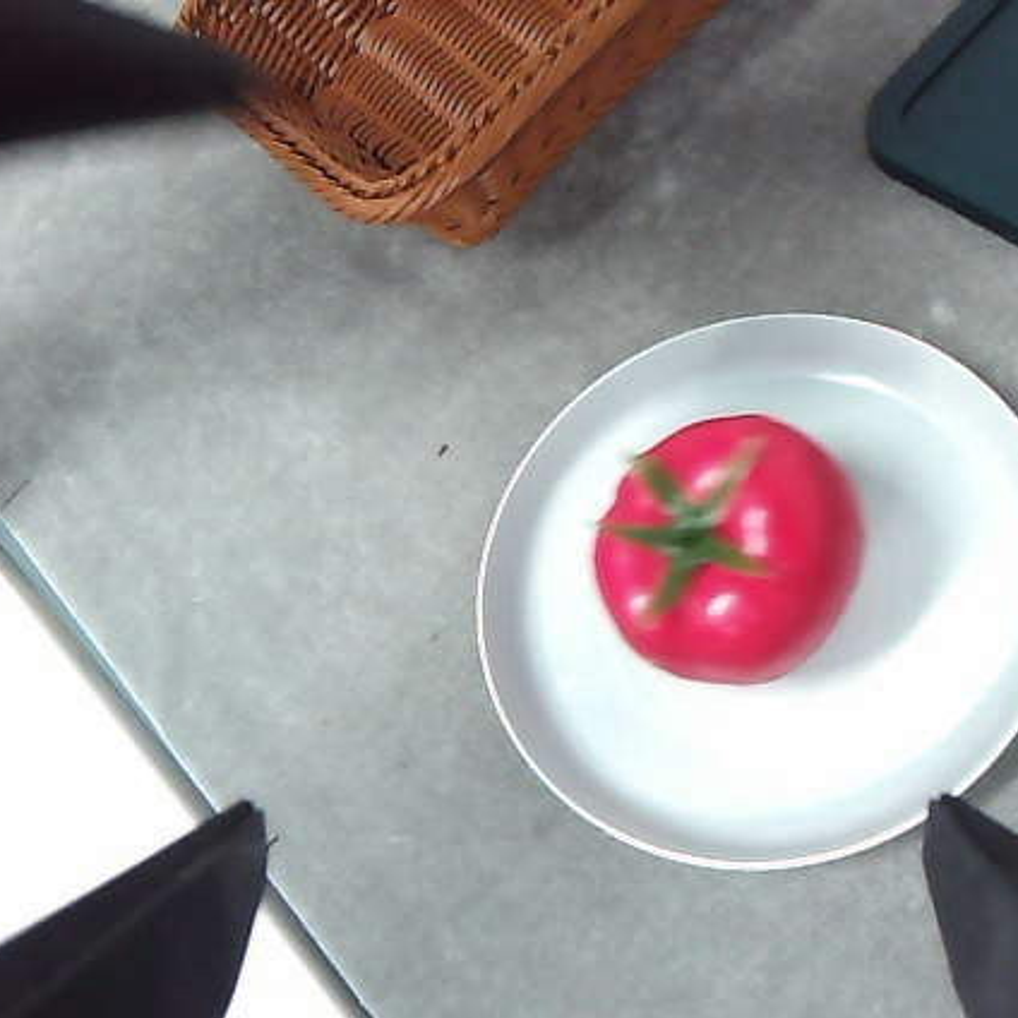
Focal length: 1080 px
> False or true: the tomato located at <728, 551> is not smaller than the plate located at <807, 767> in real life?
False.
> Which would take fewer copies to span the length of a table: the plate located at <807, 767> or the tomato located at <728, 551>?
The plate.
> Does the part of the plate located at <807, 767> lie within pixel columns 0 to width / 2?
No.
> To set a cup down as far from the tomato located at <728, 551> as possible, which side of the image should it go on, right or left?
Left.
